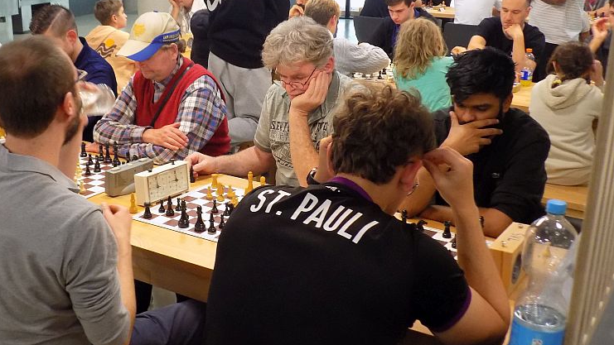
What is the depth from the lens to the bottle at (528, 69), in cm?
460.2
